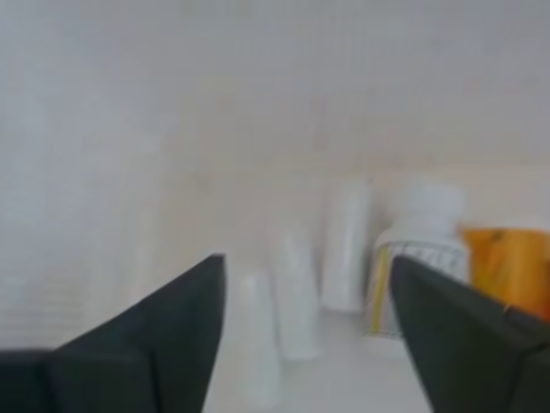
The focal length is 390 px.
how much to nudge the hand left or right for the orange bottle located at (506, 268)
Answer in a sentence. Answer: The left/right displacement of the orange bottle located at (506, 268) relative to the tool tip is 12.0cm right.
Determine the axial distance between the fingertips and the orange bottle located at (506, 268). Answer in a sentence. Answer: The approach depth from the fingertips to the orange bottle located at (506, 268) is about 9.4cm.
